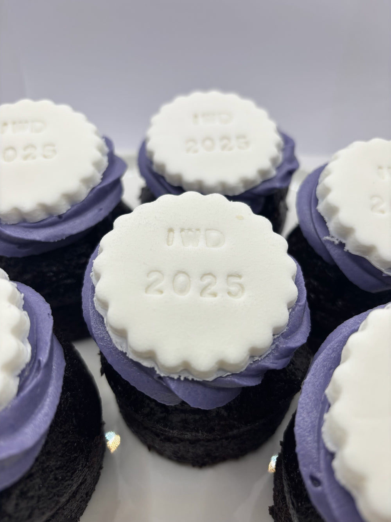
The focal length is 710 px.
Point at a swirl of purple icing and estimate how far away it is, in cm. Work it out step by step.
Position in the image: (192, 386)
Endpoints: (103, 353), (290, 356)
Size in the image = √((290 - 103)² + (356 - 353)²) = 187 px
True size ≈ 5.4 cm
Distance from the camera = focal length · true size / size in the image = 710 · 5.4 / 187 = 20.5 cm
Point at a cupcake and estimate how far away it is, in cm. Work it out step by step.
Position in the image: (198, 326)
Endpoints: (173, 196), (225, 459)
Size in the image = √((225 - 173)² + (459 - 196)²) = 268 px
True size ≈ 7.8 cm
Distance from the camera = focal length · true size / size in the image = 710 · 7.8 / 268 = 20.7 cm
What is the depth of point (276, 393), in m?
0.22
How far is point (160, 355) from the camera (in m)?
0.19
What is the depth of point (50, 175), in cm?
24.0
